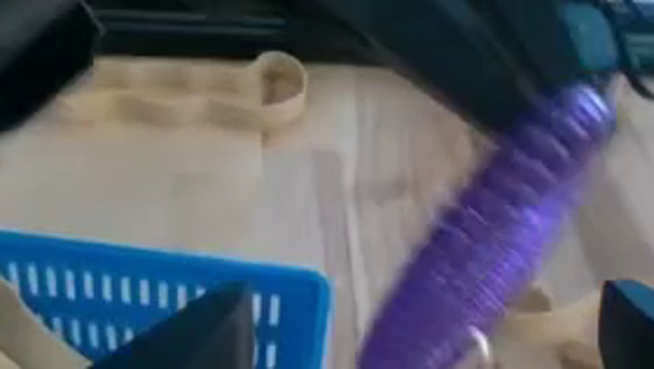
Input: Find the depth of pixel (405, 239). (Unit: millimetres) Roughly is fine. Answer in JSON.
Output: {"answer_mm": 378}
Input: Compute the depth of pixel (631, 246) in camera coordinates. (Unit: millimetres) Roughly is fine. Answer in JSON.
Output: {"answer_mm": 387}
Input: As seen in the photo, which lies farther from the camera: pixel (52, 159) or pixel (423, 3)? Answer in JSON.
Output: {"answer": "pixel (52, 159)"}
Input: Pixel (585, 216) is how far from the camera? (Unit: millimetres) Roughly is fine. Answer in JSON.
Output: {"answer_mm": 401}
Input: Estimate the true distance between pixel (631, 246) and pixel (52, 159). (Unit: millimetres) Roughly is fine. Answer in JSON.
Output: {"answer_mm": 305}
Input: Depth estimate for pixel (92, 190), please. (Unit: millimetres) Roughly is fine. Answer in JSON.
Output: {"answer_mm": 386}
Input: Estimate how far from the lens pixel (402, 234) is. (Unit: millimetres) Roughly is fine. Answer in JSON.
Output: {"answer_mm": 380}
Input: how far away is pixel (423, 3) from pixel (405, 239)
(Unit: millimetres) Roughly is fine. Answer in JSON.
Output: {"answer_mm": 269}
